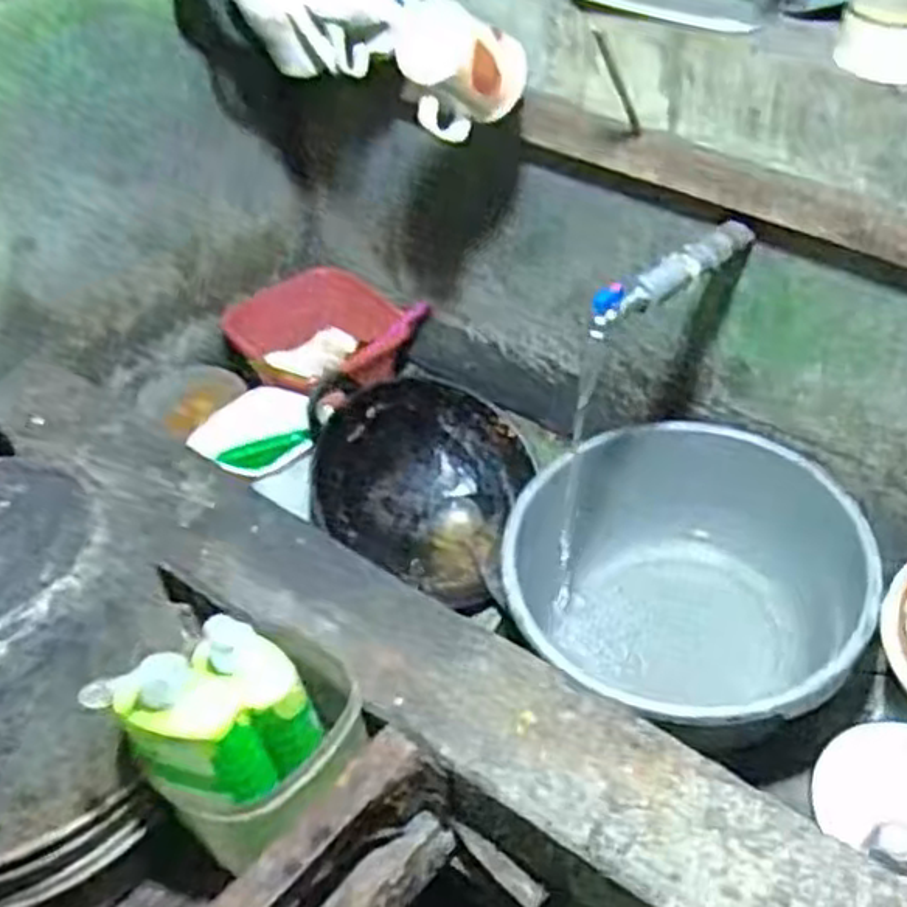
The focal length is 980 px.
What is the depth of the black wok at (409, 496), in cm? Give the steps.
Edge pixels: (446, 382), (447, 607)
True size ≈ 27.9 cm
Size in the image = √((447 - 446)² + (607 - 382)²) = 225 px
Depth = focal length × true size / size in the image = 980 × 27.9 / 225 = 121.5 cm
